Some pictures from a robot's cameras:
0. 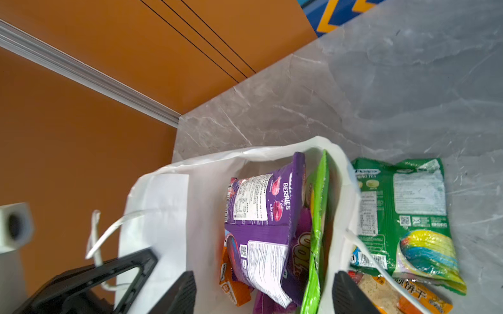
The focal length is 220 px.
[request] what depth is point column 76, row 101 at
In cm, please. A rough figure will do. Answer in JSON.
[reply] {"value_cm": 67}
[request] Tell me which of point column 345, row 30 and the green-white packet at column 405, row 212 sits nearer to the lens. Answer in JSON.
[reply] {"value": "green-white packet at column 405, row 212"}
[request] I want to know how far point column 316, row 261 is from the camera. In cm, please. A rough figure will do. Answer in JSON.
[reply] {"value_cm": 15}
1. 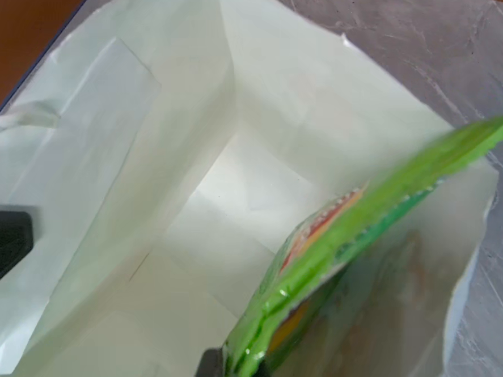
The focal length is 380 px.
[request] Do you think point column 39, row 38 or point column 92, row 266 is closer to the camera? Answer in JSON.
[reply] {"value": "point column 92, row 266"}
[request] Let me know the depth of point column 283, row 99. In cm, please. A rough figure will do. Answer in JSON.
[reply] {"value_cm": 19}
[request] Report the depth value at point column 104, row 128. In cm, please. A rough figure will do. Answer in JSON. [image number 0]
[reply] {"value_cm": 71}
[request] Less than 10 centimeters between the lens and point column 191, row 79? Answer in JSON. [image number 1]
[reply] {"value": false}
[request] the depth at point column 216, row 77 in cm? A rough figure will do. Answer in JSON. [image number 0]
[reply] {"value_cm": 69}
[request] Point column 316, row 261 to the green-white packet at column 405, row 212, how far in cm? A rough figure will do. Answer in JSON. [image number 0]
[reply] {"value_cm": 21}
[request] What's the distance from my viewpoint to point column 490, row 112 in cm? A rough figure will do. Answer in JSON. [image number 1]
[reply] {"value_cm": 43}
